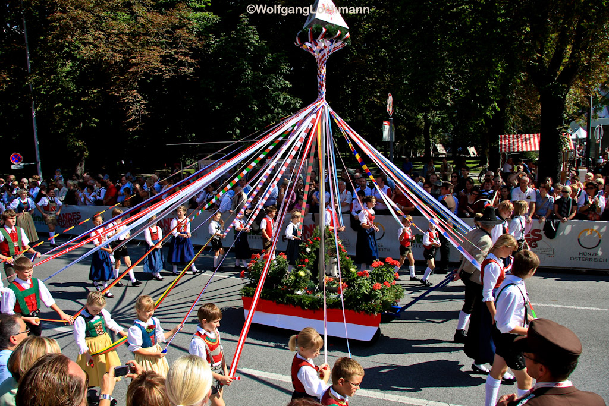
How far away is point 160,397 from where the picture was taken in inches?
101

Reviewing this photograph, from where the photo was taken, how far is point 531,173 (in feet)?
49.5

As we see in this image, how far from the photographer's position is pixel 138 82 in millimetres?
21969

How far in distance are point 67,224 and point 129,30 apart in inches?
368

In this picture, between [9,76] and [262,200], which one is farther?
[9,76]

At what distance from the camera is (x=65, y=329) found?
6.71 meters

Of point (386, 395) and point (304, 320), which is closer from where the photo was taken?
point (386, 395)

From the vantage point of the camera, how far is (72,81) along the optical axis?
63.5 ft

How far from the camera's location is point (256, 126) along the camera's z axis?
1838 cm

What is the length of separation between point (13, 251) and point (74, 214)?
25.5 ft

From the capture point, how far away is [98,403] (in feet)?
15.2

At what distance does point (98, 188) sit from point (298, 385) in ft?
43.7

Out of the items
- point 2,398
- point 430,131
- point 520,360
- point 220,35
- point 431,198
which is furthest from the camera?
point 430,131

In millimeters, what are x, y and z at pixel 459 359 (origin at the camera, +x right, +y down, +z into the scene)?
(1826, 1851, 5391)

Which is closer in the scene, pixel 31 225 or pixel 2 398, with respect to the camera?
pixel 2 398

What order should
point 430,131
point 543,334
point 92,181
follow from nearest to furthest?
point 543,334 < point 92,181 < point 430,131

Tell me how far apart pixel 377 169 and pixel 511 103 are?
24.1ft

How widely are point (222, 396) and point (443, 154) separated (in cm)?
4683

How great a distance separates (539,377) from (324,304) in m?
2.99

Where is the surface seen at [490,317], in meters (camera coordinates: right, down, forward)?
(1.94, 1.20, 4.76)

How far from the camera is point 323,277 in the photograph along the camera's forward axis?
5879 millimetres

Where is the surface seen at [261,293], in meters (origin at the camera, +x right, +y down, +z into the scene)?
(-0.58, 1.24, 6.25)

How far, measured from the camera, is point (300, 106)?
65.6ft
